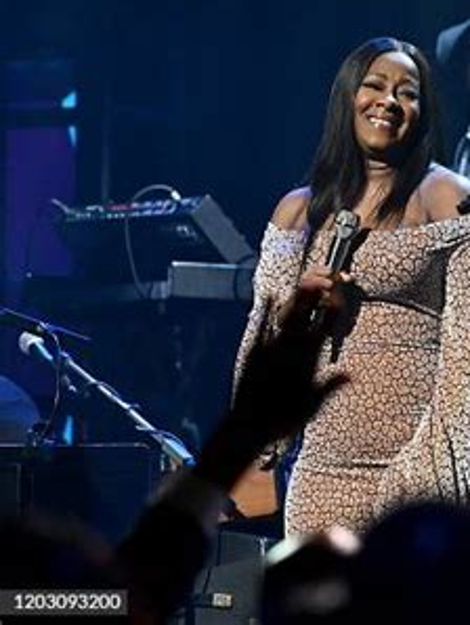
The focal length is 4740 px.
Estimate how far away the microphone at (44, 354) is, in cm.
1464.8
